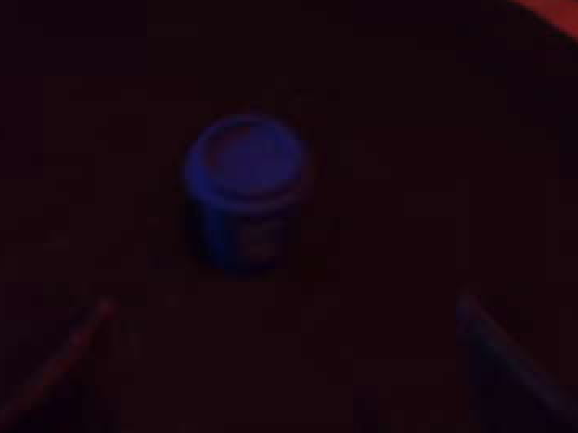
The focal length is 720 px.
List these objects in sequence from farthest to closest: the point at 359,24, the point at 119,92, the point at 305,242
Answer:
1. the point at 359,24
2. the point at 119,92
3. the point at 305,242

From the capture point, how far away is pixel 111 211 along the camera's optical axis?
0.761ft

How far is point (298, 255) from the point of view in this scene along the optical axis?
236 millimetres

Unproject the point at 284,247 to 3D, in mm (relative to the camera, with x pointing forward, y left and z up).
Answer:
(227, 2, -9)

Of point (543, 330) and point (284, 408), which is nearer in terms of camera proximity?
point (284, 408)

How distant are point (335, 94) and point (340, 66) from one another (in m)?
0.022

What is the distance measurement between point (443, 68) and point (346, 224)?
0.403 ft

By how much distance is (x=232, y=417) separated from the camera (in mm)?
191

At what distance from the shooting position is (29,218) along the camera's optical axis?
0.733ft

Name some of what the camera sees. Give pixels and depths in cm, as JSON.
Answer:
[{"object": "capsule", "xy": [247, 189], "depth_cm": 19.5}]

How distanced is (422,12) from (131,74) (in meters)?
0.163

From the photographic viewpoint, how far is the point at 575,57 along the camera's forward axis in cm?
37.0

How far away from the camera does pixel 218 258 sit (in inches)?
8.81

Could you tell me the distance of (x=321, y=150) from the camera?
0.904 feet

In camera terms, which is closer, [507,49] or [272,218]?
[272,218]

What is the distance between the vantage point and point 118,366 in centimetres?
19.4

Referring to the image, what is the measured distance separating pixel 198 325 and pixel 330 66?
0.153 meters

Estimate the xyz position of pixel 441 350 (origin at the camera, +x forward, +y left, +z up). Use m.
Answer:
(0.220, -0.045, -0.039)
